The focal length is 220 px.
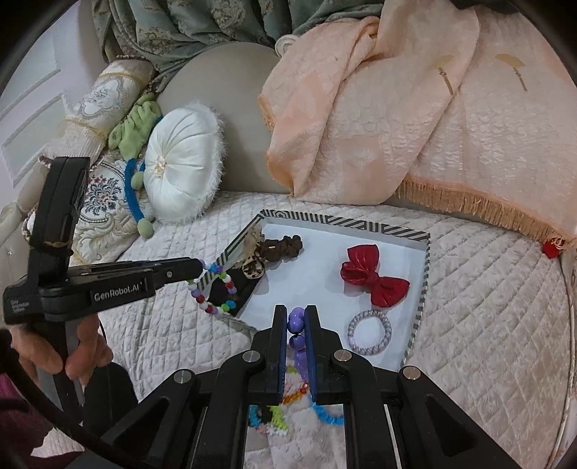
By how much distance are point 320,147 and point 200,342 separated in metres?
0.426

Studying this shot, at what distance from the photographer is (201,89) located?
511 millimetres

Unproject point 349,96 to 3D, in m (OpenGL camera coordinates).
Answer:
(0.111, 0.301, -0.330)

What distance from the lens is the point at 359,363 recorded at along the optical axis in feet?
0.228

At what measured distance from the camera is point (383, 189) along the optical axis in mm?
376

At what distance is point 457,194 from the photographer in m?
0.298

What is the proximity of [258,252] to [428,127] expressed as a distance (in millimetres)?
344

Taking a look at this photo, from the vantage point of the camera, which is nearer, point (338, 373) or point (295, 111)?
point (338, 373)

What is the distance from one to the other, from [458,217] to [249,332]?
0.427m

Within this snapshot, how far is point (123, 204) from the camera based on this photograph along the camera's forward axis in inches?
24.56

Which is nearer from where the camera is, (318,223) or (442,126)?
(442,126)

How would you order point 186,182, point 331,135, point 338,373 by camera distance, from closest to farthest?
point 338,373
point 331,135
point 186,182

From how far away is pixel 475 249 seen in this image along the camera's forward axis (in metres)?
0.278

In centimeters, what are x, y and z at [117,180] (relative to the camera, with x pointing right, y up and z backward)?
(-66.4, 29.2, -62.6)

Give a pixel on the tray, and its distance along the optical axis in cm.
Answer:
(418, 307), 23.1 cm

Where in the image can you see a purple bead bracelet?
(296, 321)

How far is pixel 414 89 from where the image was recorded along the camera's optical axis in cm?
24.5

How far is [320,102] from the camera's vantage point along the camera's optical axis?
0.348 meters

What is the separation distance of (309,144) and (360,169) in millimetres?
113
